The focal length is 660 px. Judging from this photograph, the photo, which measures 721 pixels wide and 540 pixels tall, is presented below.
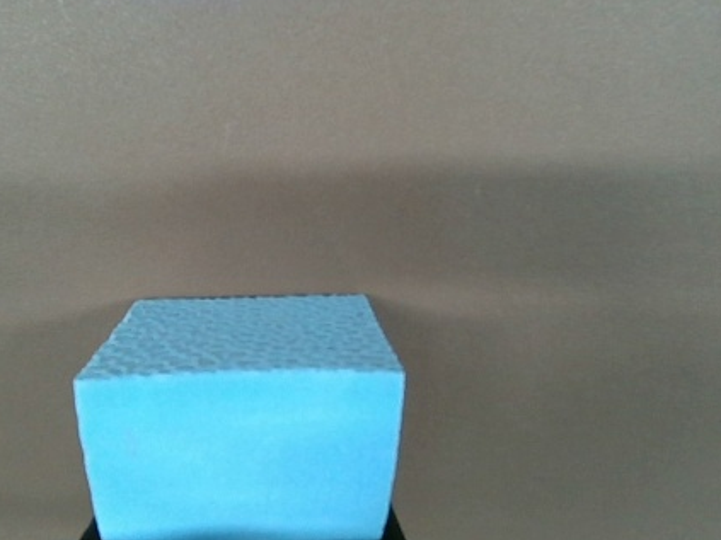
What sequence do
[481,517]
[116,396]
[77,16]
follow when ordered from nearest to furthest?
[116,396], [77,16], [481,517]

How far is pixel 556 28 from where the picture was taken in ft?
0.53

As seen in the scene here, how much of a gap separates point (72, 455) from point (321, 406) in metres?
0.10

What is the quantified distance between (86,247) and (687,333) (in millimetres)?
161

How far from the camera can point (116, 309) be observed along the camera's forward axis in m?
0.17

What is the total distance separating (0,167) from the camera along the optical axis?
155 mm

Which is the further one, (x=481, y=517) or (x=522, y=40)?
(x=481, y=517)

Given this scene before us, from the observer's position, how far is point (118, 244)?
0.16 metres

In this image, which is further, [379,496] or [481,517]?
[481,517]

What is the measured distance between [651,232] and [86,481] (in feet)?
0.55

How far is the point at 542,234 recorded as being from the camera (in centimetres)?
17.4

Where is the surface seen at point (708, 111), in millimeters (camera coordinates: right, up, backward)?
(86, 39, -171)

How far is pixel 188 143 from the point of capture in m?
0.16

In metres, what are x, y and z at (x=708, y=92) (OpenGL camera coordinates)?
(0.085, 0.044, -0.170)

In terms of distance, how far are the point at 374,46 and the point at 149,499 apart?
112mm

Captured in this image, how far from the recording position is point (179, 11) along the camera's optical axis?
15.1 cm

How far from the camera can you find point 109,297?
0.17m

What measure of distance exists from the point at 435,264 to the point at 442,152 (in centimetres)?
2.9

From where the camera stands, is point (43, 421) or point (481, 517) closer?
point (43, 421)

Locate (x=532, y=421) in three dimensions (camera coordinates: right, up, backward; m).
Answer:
(0.047, -0.042, -0.187)

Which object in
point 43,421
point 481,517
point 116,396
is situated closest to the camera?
point 116,396

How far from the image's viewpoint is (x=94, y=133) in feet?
0.51

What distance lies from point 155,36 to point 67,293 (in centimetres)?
6.8
